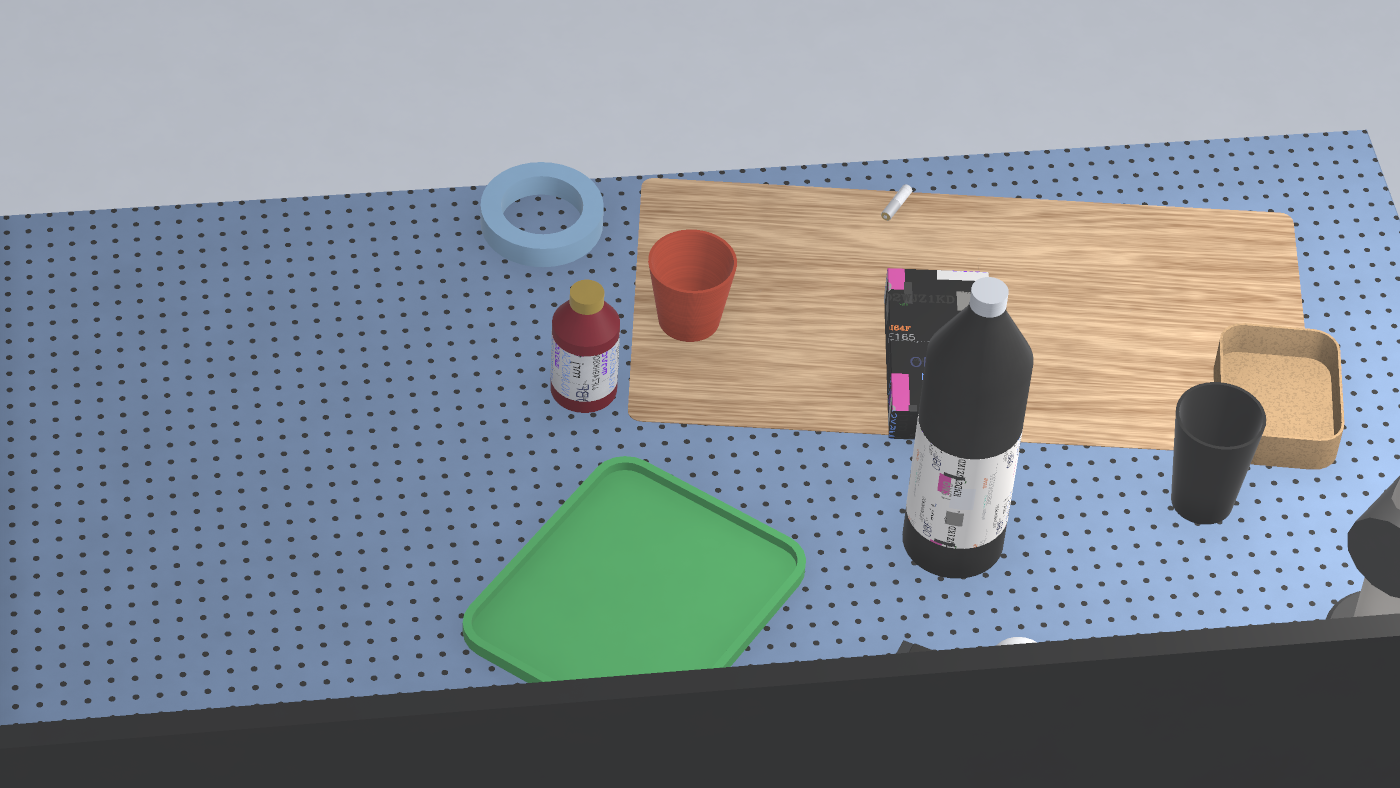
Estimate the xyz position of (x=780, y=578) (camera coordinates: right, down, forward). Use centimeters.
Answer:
(6.9, 15.8, 319.1)

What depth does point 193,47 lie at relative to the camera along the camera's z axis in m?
4.80

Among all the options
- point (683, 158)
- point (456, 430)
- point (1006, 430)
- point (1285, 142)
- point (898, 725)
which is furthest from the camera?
point (683, 158)

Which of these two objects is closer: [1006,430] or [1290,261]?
[1006,430]

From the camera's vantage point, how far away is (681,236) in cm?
336.4

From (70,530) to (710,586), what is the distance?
1.802ft

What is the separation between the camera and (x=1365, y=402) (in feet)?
11.04

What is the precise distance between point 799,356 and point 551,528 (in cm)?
31.0

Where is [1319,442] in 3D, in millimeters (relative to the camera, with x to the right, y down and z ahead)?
(544, 43, 3279)

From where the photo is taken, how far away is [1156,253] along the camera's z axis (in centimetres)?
347.9

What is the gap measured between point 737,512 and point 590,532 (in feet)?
0.42

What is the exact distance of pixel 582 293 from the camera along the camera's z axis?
3240mm

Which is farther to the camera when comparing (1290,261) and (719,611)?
(1290,261)

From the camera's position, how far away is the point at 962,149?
4743 mm

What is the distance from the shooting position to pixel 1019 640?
309.2cm

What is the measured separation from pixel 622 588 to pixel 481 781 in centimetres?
55.1

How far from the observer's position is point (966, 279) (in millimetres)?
3390
